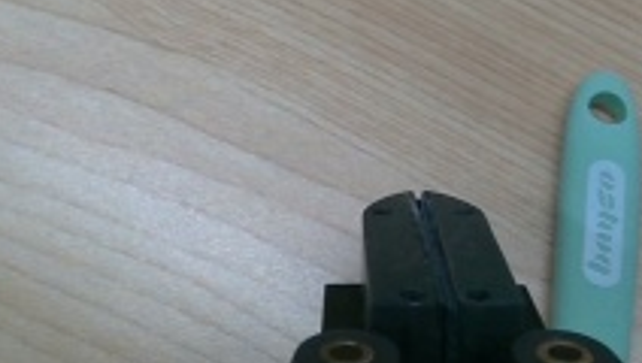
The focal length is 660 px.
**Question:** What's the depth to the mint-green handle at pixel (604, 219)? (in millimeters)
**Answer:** 118 millimeters

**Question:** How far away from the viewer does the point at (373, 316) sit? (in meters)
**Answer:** 0.075 meters

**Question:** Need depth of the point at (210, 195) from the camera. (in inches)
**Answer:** 5.1 inches

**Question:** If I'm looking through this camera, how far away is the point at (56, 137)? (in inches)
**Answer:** 5.3 inches

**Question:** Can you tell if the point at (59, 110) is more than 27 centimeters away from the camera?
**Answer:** No

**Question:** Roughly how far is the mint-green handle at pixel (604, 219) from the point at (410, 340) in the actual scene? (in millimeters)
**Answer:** 61 millimeters

